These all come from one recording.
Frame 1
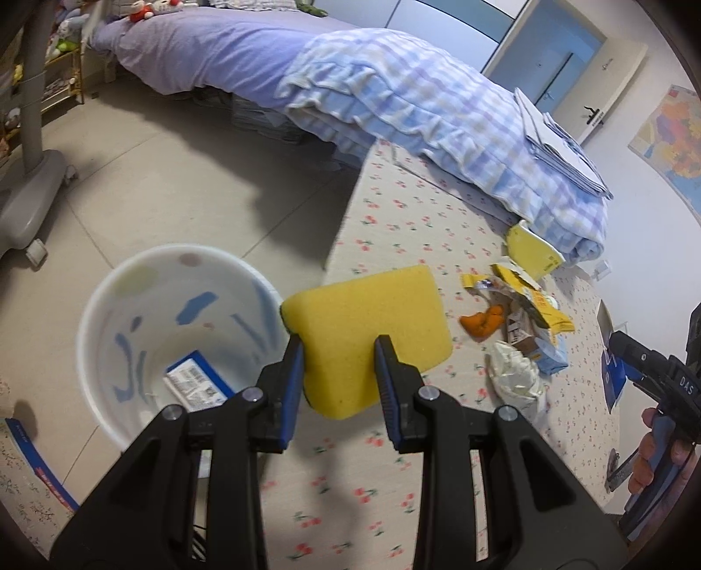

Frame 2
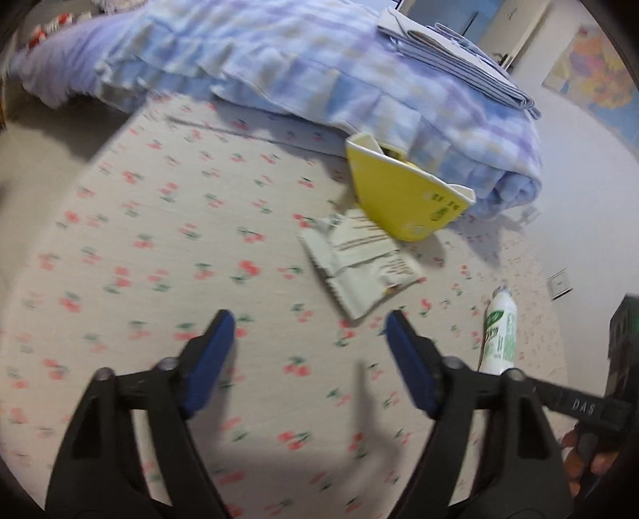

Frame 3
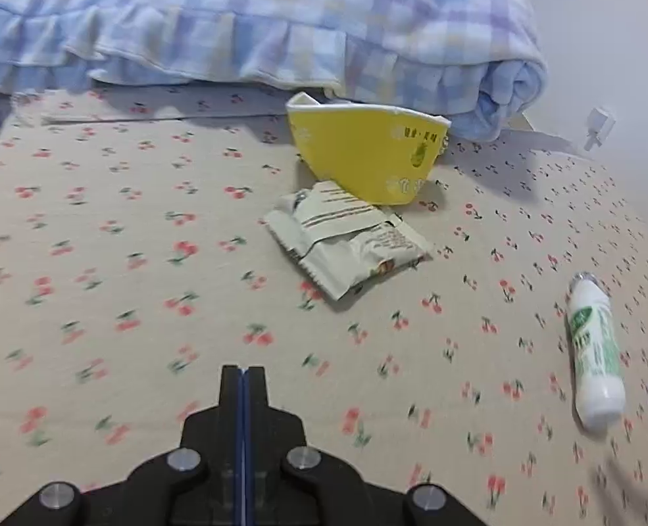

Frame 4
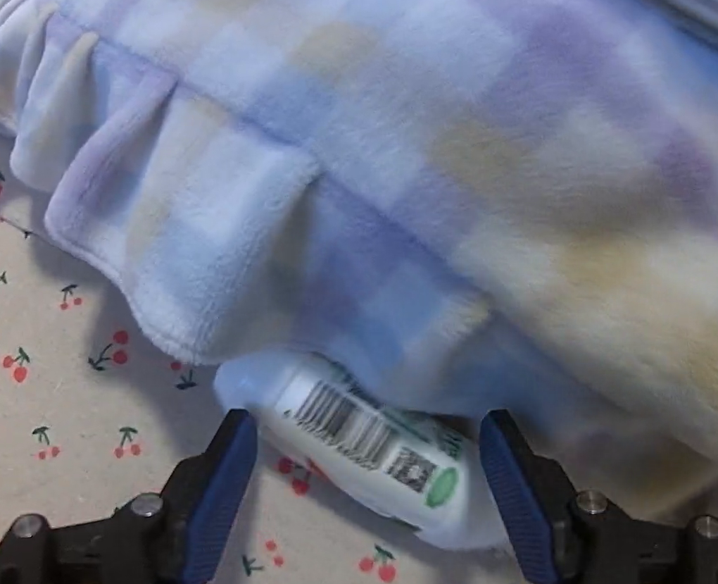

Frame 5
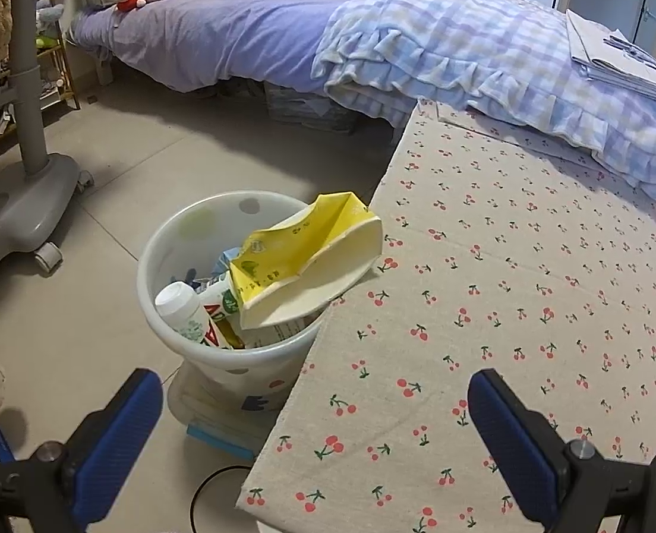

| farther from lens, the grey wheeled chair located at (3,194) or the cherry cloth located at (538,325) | The grey wheeled chair |
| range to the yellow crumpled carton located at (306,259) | 28.7 centimetres |
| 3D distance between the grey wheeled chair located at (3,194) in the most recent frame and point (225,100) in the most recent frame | 80.9 centimetres |
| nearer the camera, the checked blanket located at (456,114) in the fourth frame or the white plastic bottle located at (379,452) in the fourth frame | The checked blanket |
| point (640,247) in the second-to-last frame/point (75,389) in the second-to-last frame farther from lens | Point (75,389) in the second-to-last frame |
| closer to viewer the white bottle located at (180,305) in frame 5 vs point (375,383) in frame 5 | Point (375,383) in frame 5 |
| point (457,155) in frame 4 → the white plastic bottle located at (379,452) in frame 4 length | 8.2 centimetres |
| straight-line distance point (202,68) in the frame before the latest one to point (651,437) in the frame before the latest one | 14.6 centimetres |
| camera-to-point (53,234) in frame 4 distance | 9.9 centimetres |
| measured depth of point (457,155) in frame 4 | 8.5 centimetres |
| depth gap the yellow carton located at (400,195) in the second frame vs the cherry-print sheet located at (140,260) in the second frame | 5.1 centimetres |
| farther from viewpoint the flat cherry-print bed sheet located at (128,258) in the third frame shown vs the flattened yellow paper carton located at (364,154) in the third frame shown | The flattened yellow paper carton |
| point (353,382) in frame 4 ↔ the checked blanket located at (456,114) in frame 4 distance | 7.9 centimetres |
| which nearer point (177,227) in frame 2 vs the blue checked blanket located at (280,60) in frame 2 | Point (177,227) in frame 2 |
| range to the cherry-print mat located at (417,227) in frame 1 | 31.7 centimetres |
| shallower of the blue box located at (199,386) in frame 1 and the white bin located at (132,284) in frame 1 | The white bin |
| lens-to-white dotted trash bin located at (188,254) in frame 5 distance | 36.6 centimetres |
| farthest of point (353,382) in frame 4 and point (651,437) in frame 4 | Point (353,382) in frame 4 |
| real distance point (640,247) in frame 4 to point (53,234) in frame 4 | 14.9 centimetres |
